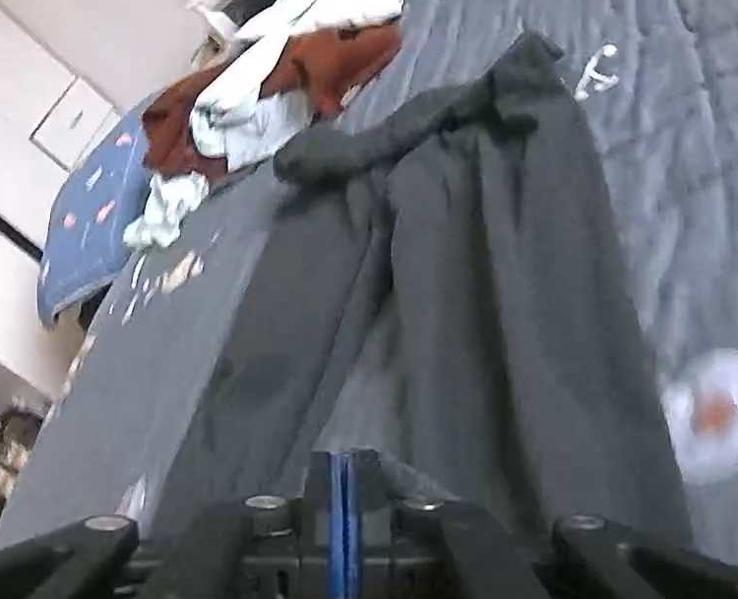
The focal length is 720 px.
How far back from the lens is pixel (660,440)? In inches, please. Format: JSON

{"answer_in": 13.3}

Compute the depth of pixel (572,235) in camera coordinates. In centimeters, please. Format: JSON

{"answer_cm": 47.3}

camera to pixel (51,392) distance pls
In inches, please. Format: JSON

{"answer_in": 84.1}

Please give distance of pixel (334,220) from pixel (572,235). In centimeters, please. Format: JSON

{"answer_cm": 30.3}

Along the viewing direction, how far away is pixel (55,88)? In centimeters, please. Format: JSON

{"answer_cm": 241.6}

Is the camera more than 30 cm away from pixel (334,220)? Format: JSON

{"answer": true}

